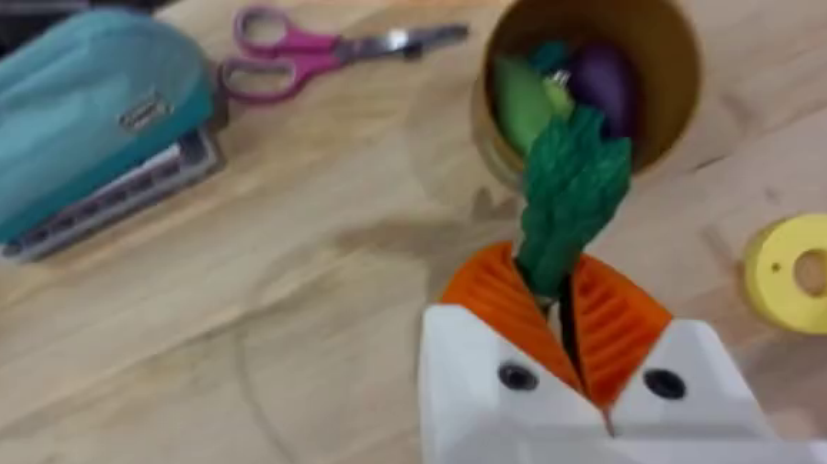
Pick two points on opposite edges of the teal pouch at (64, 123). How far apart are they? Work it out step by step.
True size ≈ 11.2 cm
Edge pixels: (20, 51), (101, 185)
Size in the image = sqrt((101 - 20)^2 + (185 - 51)^2) = 157 px
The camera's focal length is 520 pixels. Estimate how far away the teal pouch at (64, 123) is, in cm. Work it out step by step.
Distance from the camera = focal length * true size / size in the image = 520 * 11.2 / 157 = 37.1 cm
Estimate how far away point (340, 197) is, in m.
0.454
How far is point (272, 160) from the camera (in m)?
0.464
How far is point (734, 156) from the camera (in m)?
0.435
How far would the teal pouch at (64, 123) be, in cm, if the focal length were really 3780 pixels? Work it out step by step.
Distance from the camera = focal length * true size / size in the image = 3780 * 11.2 / 157 = 269.7 cm
